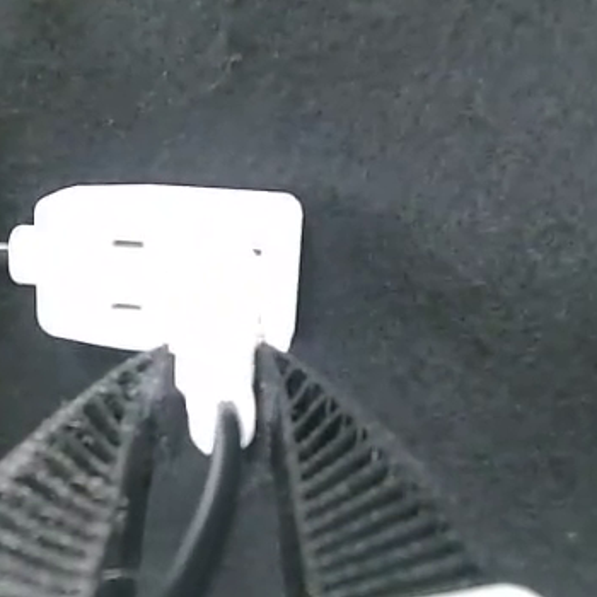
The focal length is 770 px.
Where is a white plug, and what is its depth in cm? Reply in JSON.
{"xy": [137, 266], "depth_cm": 14.8}
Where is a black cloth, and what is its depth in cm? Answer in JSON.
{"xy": [524, 87], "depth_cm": 13.7}
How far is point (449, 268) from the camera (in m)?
0.145
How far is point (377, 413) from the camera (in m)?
0.154
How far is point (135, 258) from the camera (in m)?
0.148
